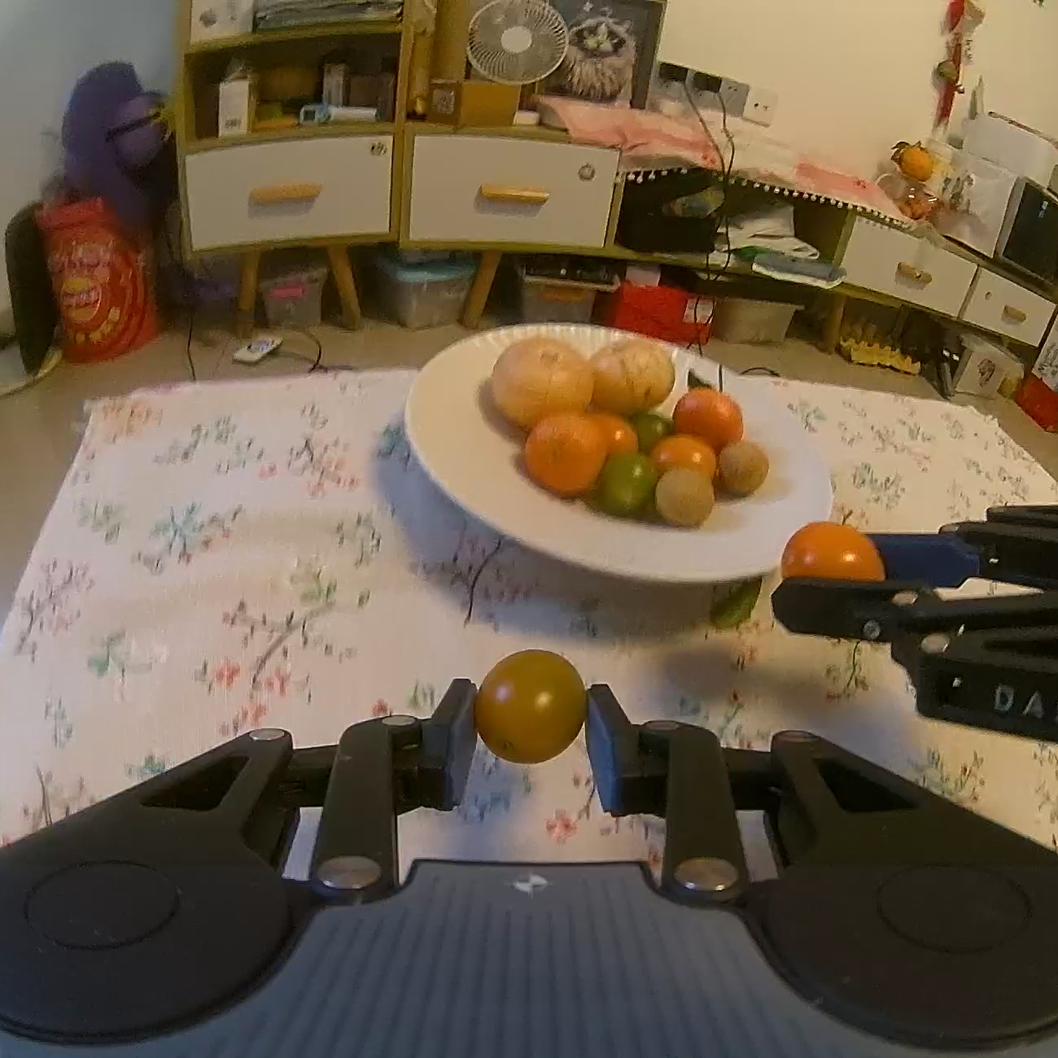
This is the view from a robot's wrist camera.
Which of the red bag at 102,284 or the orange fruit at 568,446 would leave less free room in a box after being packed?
The red bag
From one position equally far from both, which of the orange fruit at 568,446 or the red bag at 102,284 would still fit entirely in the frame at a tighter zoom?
The orange fruit
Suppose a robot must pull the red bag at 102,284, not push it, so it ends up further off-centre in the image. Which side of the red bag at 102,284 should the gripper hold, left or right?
Left
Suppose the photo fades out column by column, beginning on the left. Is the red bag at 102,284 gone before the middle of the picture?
Yes
